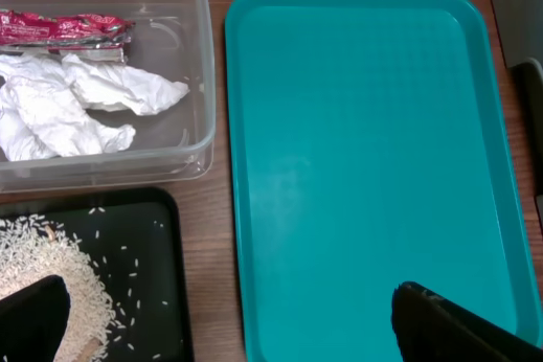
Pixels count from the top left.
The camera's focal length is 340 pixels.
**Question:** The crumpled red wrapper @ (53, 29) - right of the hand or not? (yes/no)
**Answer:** No.

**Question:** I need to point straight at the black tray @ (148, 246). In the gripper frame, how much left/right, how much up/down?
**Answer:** Left by 8 cm, then down by 13 cm.

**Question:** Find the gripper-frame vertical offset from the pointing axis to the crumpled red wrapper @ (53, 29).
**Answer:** Up by 6 cm.

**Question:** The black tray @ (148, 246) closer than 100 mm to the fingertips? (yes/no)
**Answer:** No.

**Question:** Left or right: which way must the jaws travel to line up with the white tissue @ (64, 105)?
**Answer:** Left.

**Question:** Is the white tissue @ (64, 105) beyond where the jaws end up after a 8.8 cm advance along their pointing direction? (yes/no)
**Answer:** Yes.

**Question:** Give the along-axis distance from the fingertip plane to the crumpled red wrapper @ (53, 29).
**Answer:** 26 cm.

